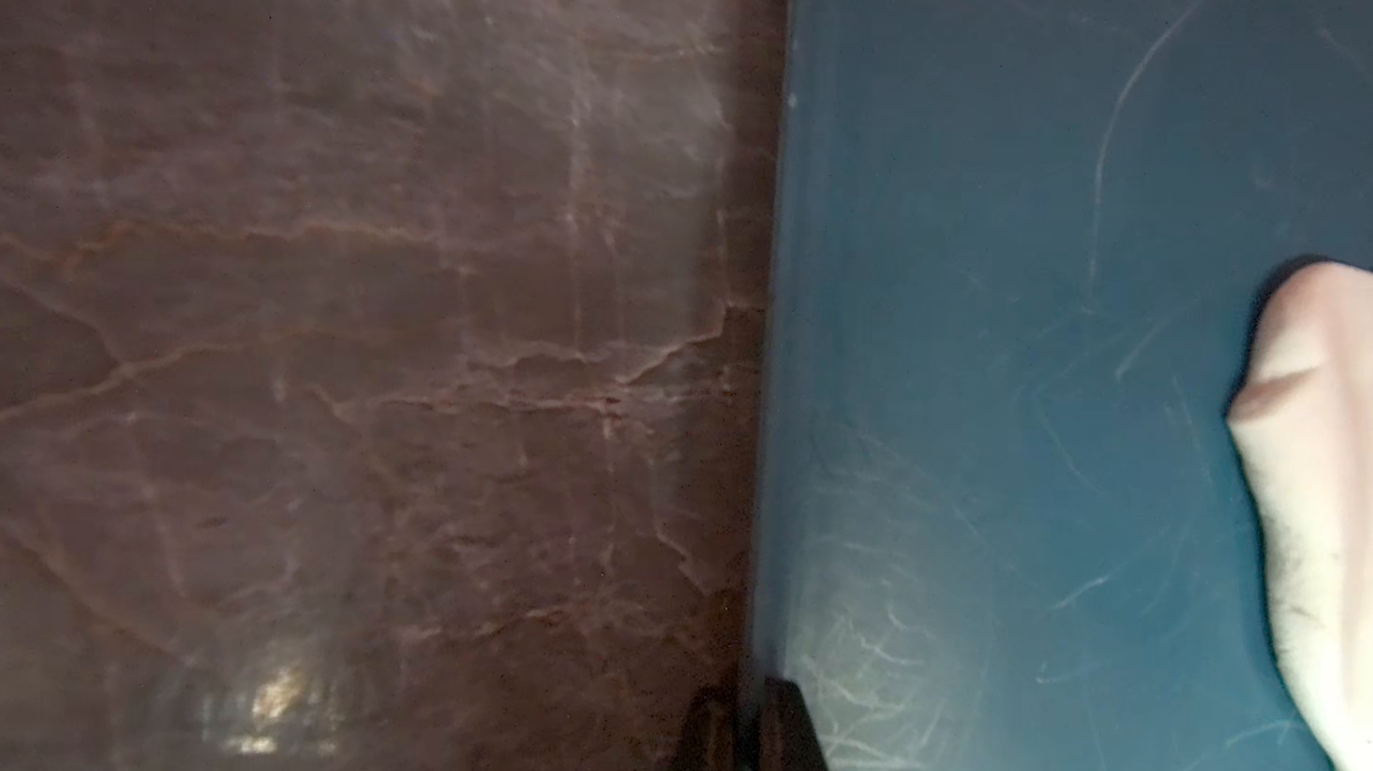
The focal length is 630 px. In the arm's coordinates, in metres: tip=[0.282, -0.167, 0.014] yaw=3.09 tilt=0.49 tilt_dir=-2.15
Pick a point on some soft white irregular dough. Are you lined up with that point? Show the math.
Soft white irregular dough: at (1347, 326)
Going straight down, the gripper lands at: (744, 709)
Error right in the image ≈ 0.106 m
Error up in the image ≈ 0.055 m
Image right, in the arm's axes = (cos(yaw), sin(yaw)) = (cos(3.09), sin(3.09)) = (-0.999, 0.052)
Image up, in the arm's axes = (-sin(yaw), cos(yaw)) = (-0.052, -0.999)
Move = error right × image right + error up × image up = 0.106 × (-0.999, 0.052) + 0.055 × (-0.052, -0.999) = (-0.109, -0.049) m
Target = tip + move = (0.282, -0.167) + (-0.109, -0.049) = (0.173, -0.216) m
Length of the move = √((-0.109)² + (-0.049)²) = 0.120 m
Lined up (within 0.02 m)? 0.120 ≥ 0.02, so no
